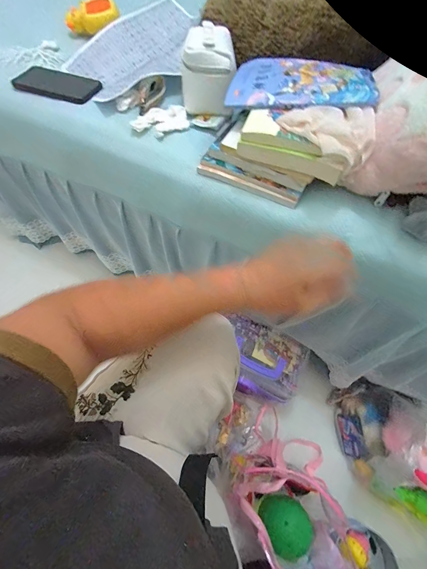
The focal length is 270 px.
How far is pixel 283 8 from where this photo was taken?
1.667ft

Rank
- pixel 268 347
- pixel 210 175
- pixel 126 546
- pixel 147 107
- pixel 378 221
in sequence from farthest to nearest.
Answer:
pixel 268 347
pixel 147 107
pixel 210 175
pixel 378 221
pixel 126 546

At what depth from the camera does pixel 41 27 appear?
3.439 feet

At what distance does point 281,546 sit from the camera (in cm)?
50.8

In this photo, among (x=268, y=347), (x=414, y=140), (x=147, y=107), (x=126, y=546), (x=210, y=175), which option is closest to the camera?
(x=126, y=546)

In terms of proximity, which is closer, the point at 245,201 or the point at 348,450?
the point at 245,201

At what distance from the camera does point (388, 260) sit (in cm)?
39.1

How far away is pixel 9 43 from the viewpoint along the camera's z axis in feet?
3.196

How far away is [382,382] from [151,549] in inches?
22.46

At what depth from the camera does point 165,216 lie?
55.1 centimetres

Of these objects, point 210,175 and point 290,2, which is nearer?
point 210,175

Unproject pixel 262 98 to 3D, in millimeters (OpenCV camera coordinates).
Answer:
(71, -270, 394)

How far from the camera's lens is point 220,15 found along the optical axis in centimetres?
52.3

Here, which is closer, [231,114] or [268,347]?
[231,114]

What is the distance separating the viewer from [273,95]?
39.2cm

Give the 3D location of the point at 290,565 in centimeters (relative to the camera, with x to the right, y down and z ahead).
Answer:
(14.6, 53.1, 51.2)

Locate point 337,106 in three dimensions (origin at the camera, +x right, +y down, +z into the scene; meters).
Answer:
(0.168, -0.243, 0.368)

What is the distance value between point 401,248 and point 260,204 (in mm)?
214

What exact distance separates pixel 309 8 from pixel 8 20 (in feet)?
3.498

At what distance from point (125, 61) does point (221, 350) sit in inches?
25.01

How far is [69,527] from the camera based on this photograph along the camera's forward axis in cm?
22.3

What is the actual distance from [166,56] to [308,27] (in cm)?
30.0

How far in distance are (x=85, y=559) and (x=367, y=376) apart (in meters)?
0.622
